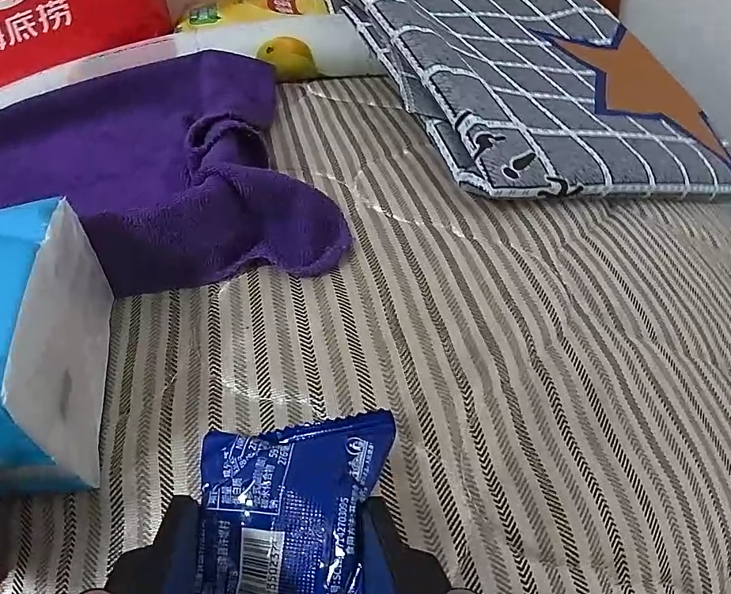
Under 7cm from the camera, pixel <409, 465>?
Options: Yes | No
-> No
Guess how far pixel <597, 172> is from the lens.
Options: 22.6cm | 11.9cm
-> 22.6cm
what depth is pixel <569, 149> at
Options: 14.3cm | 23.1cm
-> 23.1cm
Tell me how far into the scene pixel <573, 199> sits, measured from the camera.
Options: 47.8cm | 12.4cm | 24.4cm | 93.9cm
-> 24.4cm
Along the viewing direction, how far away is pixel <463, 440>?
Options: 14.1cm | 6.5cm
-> 14.1cm
